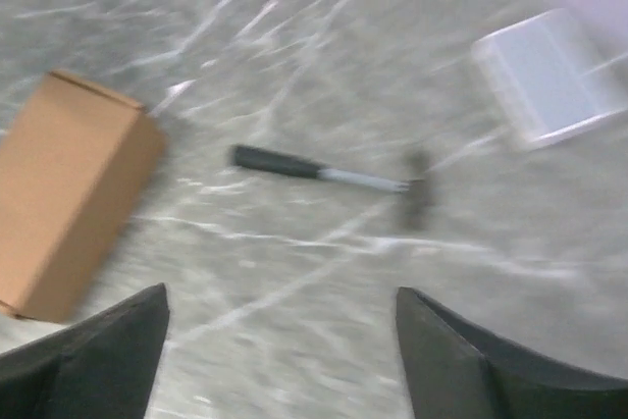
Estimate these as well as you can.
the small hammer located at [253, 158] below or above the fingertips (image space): above
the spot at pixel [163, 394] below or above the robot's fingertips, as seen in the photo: below
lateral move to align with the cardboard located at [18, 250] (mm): 199 to the left
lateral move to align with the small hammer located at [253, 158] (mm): 33 to the left
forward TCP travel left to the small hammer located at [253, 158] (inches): 8
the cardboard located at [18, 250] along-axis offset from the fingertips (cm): 12
